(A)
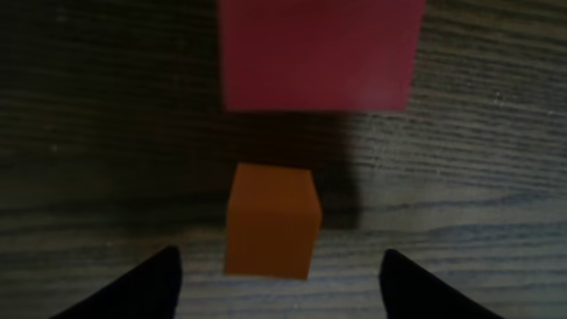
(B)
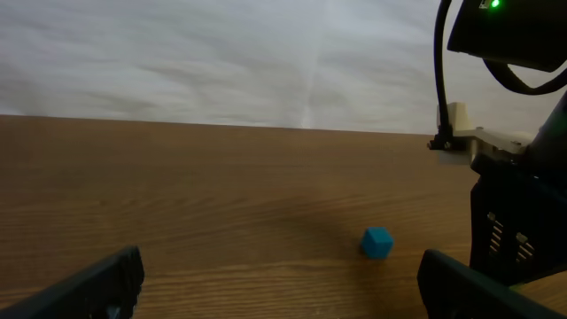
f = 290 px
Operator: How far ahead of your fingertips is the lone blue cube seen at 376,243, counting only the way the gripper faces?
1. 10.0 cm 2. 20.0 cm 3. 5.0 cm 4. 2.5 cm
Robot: 2
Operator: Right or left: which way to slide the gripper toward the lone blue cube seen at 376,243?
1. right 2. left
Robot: 1
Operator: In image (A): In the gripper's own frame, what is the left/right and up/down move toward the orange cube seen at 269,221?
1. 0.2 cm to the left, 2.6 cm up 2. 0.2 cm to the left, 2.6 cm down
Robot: 1
